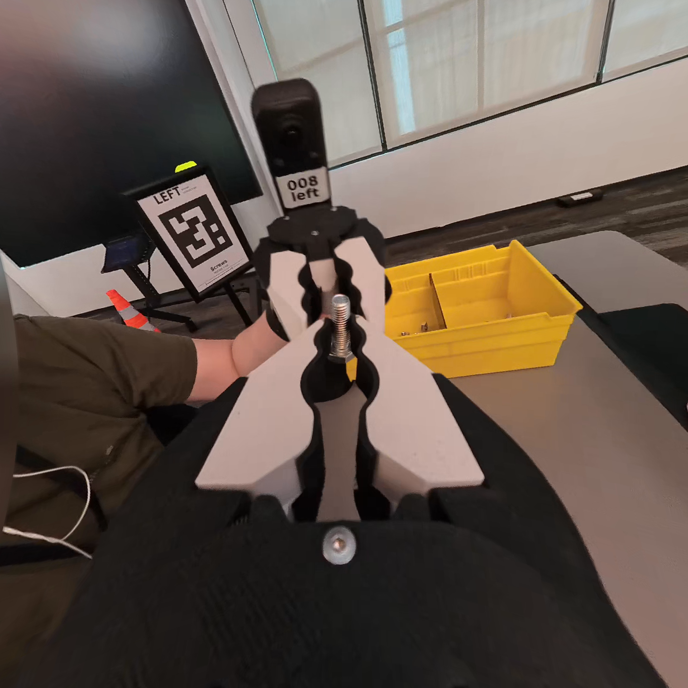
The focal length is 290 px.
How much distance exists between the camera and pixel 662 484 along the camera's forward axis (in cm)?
26.8

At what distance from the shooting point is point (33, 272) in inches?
126.31

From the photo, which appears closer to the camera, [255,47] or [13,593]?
[13,593]

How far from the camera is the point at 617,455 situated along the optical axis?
0.296 metres

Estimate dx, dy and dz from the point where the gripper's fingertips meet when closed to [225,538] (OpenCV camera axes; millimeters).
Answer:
(-19, 48, -102)

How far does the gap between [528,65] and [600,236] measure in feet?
7.903

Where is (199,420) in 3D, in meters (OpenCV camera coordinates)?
(-0.040, 0.021, 0.080)

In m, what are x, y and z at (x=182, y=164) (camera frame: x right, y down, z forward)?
(-0.705, -0.782, 1.258)

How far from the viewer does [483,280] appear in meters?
0.525

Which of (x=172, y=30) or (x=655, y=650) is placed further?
(x=172, y=30)

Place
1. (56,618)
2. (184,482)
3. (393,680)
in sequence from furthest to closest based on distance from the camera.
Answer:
(56,618) > (184,482) > (393,680)

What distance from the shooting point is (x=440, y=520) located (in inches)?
2.39

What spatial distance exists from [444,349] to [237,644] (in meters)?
0.380

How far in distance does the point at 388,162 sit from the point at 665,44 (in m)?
1.905

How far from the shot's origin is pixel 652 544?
0.239 meters

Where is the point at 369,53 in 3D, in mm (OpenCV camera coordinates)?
(189, -2115, 2100)

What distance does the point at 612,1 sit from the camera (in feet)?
6.058

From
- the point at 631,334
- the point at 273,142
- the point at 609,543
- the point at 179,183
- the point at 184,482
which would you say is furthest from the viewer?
the point at 179,183

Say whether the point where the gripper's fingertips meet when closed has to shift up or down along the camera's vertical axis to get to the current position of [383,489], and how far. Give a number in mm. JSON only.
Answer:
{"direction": "down", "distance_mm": 50}

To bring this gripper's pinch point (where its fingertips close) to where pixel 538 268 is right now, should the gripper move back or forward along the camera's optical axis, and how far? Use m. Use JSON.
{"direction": "forward", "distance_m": 0.254}

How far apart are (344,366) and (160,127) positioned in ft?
4.564

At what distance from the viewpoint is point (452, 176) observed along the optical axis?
2463 millimetres

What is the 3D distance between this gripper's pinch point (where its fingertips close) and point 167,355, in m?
0.355

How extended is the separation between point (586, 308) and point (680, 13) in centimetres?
304.9

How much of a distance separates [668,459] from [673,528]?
68 millimetres

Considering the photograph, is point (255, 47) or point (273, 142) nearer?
point (273, 142)

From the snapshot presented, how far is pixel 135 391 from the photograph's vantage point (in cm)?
38.2
